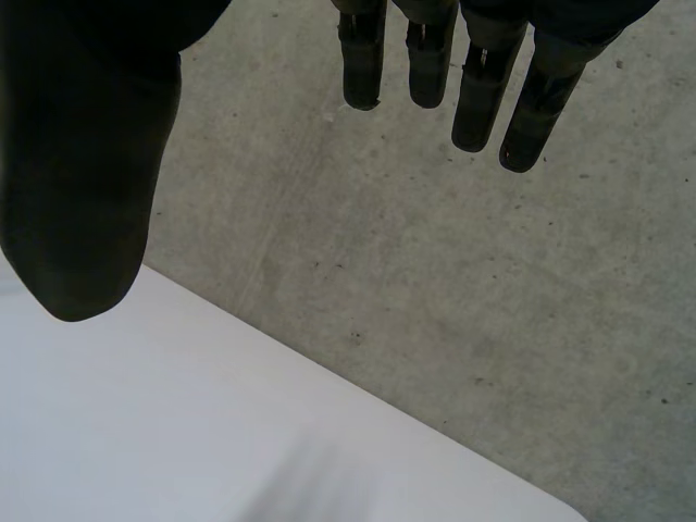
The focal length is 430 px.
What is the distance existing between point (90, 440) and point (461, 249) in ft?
1.699

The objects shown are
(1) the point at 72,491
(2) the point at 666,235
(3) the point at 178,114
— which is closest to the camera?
(1) the point at 72,491

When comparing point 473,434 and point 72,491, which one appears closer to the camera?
point 72,491

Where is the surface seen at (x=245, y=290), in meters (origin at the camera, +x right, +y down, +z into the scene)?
(-0.173, 0.058, 0.749)

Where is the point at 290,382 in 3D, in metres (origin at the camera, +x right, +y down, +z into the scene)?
(-0.078, 0.183, 0.628)

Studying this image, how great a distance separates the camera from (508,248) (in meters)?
0.633

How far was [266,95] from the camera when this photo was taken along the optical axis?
2.308 feet

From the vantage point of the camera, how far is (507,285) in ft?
2.097

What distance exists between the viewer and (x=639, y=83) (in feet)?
1.857

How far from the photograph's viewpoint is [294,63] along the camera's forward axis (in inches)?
27.01

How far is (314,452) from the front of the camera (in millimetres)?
499

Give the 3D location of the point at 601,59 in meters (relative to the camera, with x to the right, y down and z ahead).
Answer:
(0.348, -0.268, 0.573)

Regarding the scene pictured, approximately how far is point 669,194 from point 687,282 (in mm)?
123

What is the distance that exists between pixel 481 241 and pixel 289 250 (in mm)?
307

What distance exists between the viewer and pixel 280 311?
73.7 centimetres

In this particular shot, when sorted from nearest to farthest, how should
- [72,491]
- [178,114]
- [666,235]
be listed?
[72,491]
[666,235]
[178,114]

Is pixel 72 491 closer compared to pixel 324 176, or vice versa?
pixel 72 491

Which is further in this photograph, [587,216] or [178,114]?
[178,114]

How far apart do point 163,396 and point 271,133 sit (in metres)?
0.437

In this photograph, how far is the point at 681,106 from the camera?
55.7 cm

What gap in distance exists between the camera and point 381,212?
0.675 m

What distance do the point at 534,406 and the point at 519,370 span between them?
6.0cm

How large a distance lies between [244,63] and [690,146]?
0.663 m
